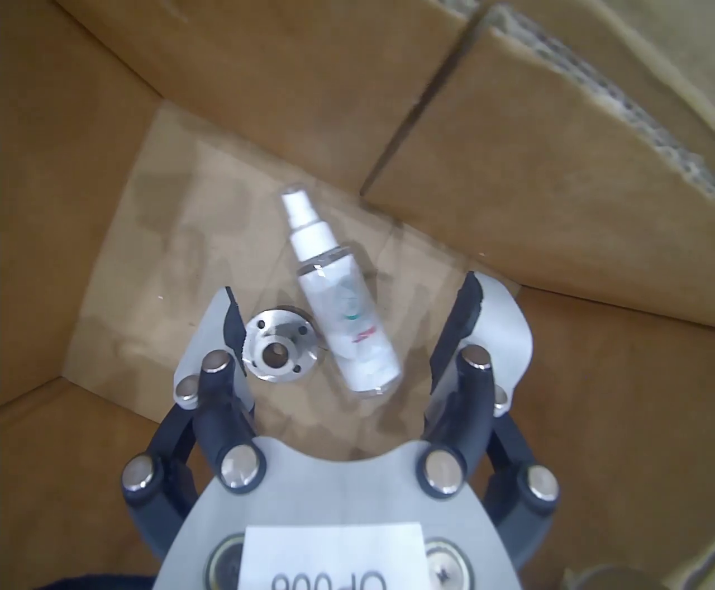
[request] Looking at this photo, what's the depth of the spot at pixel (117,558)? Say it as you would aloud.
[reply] twelve centimetres
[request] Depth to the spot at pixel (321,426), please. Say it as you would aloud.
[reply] twenty-one centimetres
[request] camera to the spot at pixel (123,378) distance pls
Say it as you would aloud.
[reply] twenty centimetres
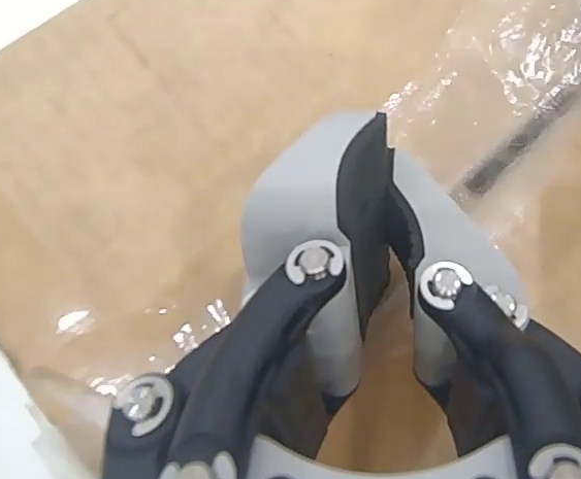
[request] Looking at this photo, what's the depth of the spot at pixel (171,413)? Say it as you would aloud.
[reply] eight centimetres
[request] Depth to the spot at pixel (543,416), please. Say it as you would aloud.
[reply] seven centimetres
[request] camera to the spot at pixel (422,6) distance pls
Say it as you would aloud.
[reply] fourteen centimetres
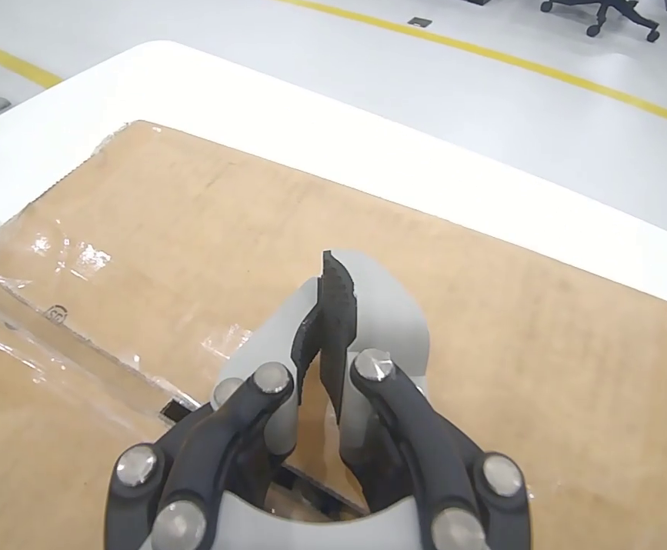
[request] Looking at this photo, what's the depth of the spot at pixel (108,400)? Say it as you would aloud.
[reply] twelve centimetres
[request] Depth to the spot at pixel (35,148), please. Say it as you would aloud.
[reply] forty-six centimetres
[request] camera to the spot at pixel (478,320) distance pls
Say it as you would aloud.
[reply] thirteen centimetres
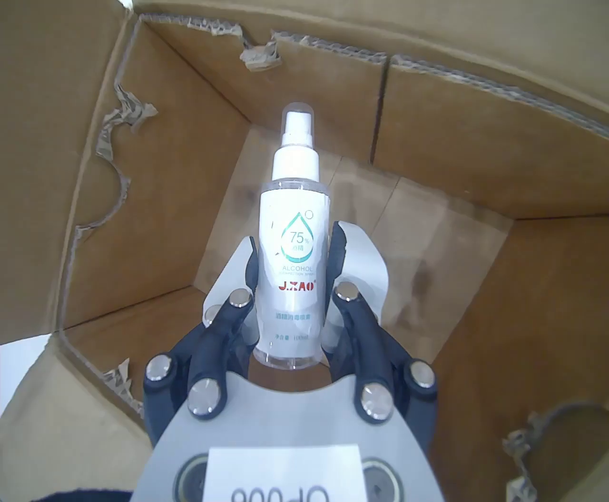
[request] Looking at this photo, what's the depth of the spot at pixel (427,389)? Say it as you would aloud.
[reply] six centimetres
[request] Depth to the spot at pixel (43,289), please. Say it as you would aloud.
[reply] fourteen centimetres
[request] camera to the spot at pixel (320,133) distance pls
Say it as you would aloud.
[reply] twenty centimetres
